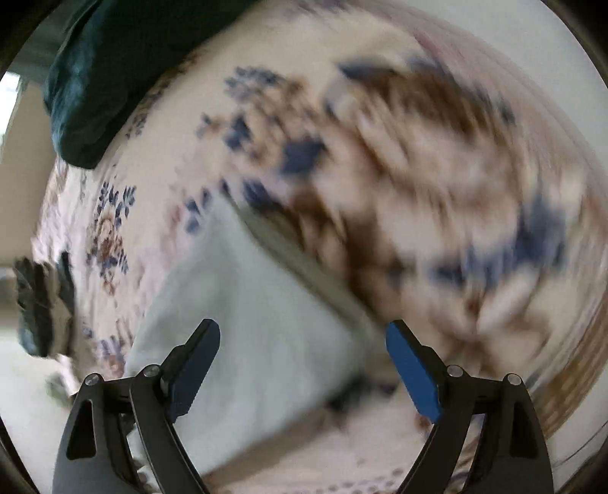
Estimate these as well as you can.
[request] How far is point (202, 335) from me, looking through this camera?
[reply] Looks like 10 centimetres.
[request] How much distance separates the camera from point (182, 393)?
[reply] I'd say 7 centimetres.
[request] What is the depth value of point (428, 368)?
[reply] Approximately 7 centimetres.
